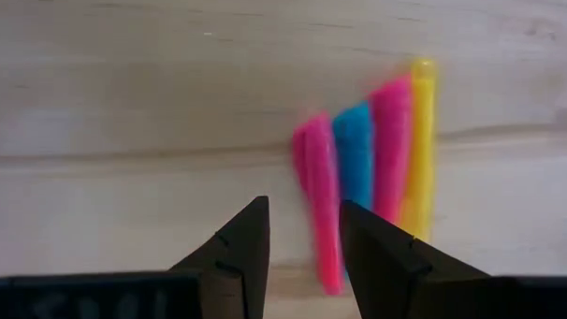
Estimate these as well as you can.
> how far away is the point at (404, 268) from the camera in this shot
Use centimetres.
Maybe 6.3 centimetres.
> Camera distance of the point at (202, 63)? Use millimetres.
It's roughly 102 millimetres from the lens.
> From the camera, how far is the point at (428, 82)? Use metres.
Approximately 0.114 metres.
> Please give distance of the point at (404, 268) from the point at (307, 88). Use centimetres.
Just about 7.0 centimetres.
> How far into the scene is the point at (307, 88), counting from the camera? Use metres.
Roughly 0.111 metres from the viewpoint.
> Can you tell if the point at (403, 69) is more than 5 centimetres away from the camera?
Yes.
